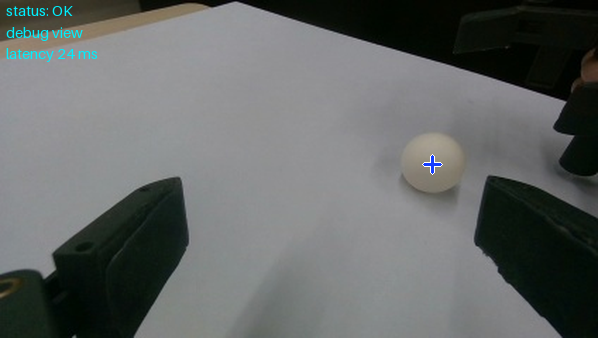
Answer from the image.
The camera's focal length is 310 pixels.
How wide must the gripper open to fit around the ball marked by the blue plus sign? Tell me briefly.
3.8 centimetres
